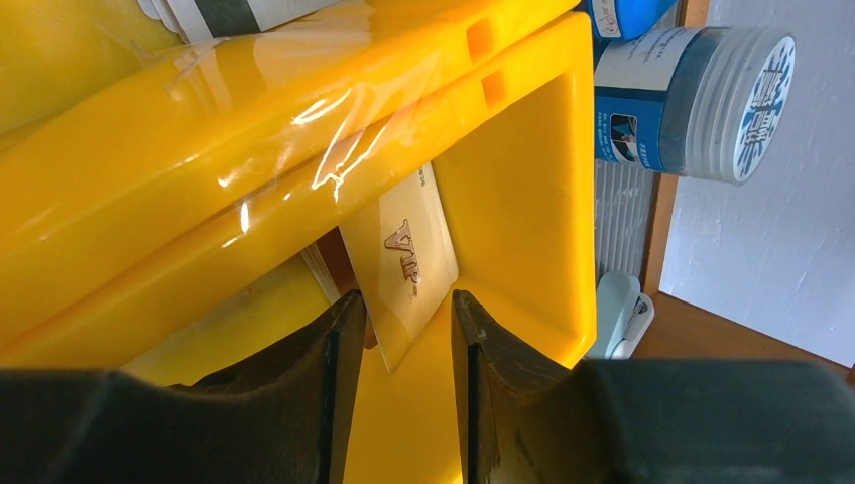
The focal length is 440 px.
> In this wrist-cam shot, is the blue-lidded jar at (693, 83) on the left or the right side of the fingers?
Right
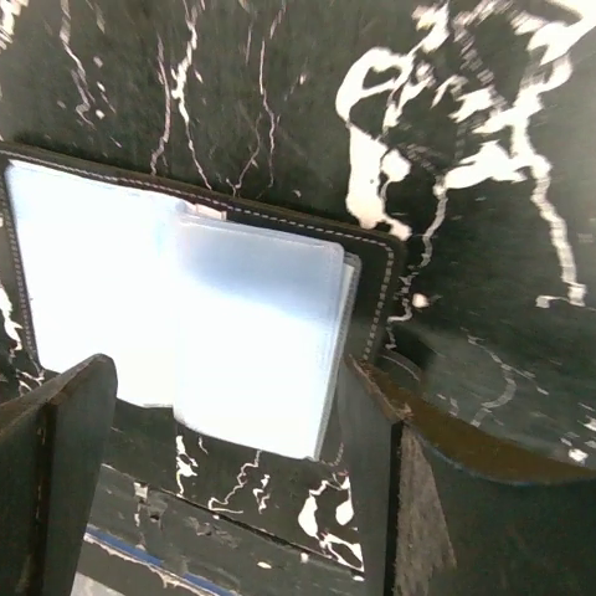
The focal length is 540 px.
> In this wrist-cam shot, is the card holder at (104, 282) on the left or the right side of the fingers?
Left
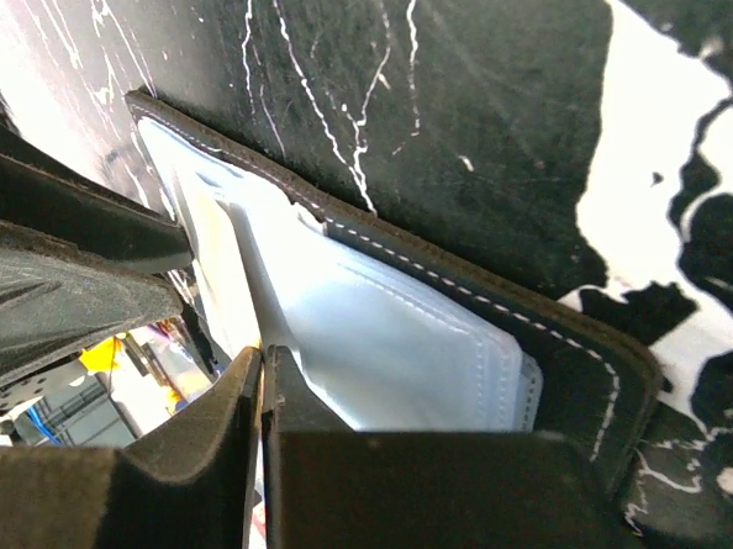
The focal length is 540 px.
> In this wrist-cam shot, is the card holder at (602, 379) on the left or the right side of the fingers?
Right
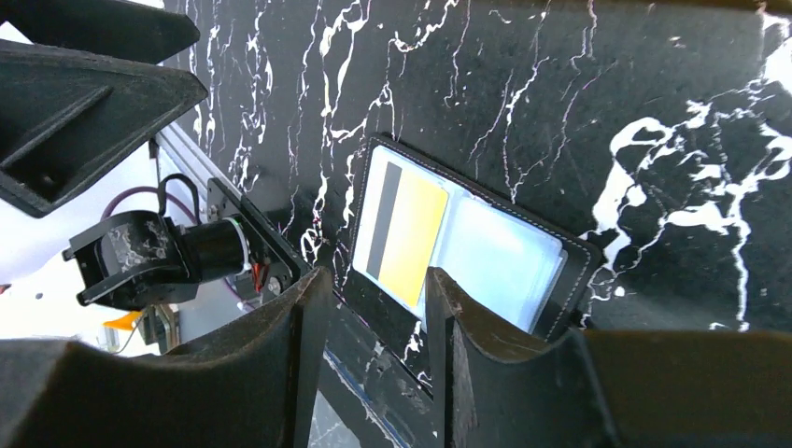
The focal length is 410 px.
> In this wrist-cam shot, is the card holder at (432, 219) on the left or the right side of the fingers?
Right
